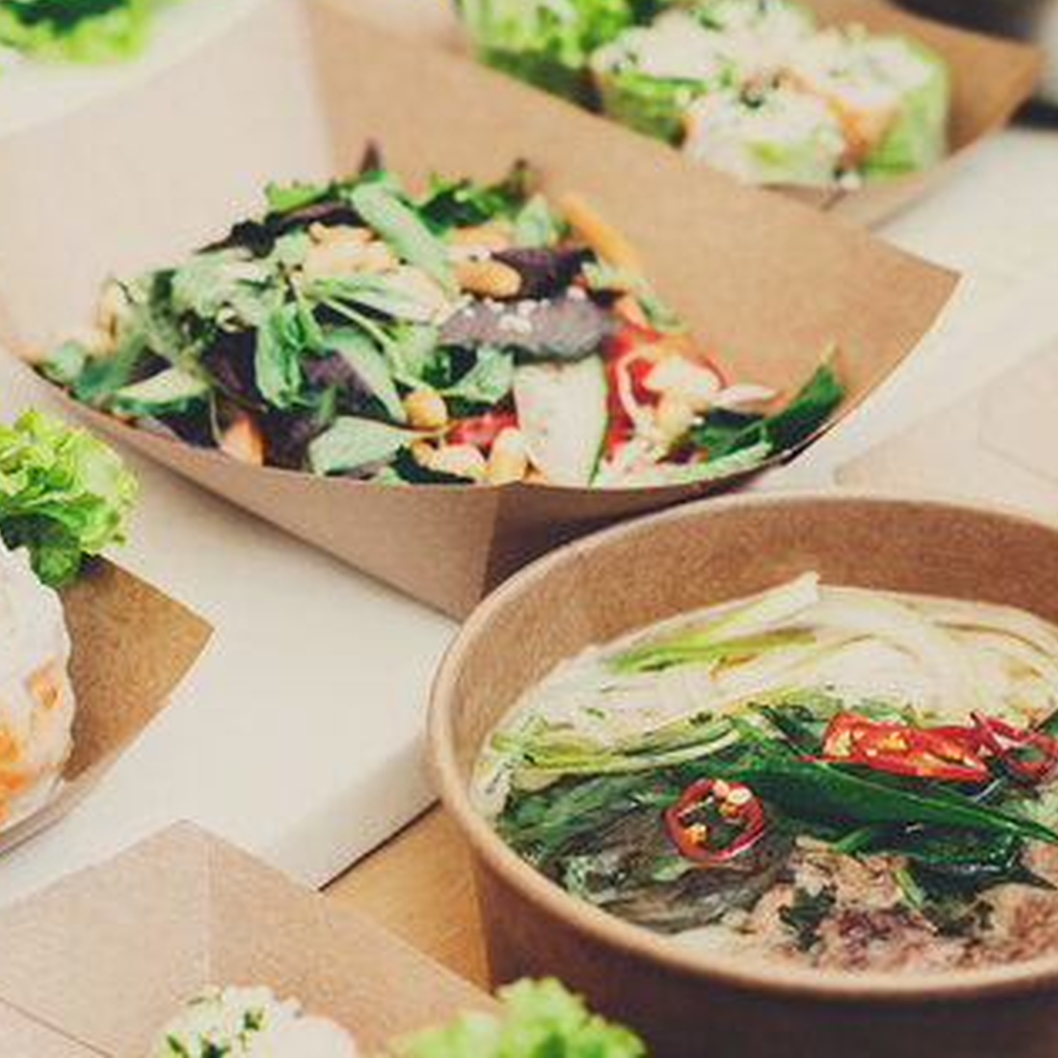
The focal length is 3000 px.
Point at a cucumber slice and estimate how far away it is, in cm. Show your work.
Pixel: (565, 418)
Opposite edges: (559, 367), (572, 485)
Span in the image = sqrt((572 - 559)**2 + (485 - 367)**2) = 119 px
Physical span ~ 2.4 cm
Distance from the camera = focal length * physical span / span in the image = 3000 * 2.4 / 119 = 60.5 cm
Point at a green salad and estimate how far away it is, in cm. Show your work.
Pixel: (421, 347)
Opposite edges: (58, 340), (838, 387)
Span in the image = sqrt((838 - 58)**2 + (387 - 340)**2) = 781 px
Physical span ~ 16.1 cm
Distance from the camera = focal length * physical span / span in the image = 3000 * 16.1 / 781 = 61.8 cm
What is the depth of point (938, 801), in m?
0.510
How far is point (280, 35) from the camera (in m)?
0.702
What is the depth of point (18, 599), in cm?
52.2
